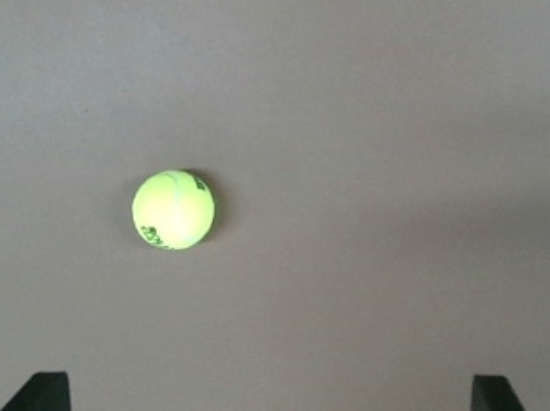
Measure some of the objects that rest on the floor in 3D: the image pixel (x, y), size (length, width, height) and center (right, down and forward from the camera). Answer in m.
yellow tennis ball: [173, 209], [0.067, 0.064, 0.044], [-0.086, 0.002, 0.603] m

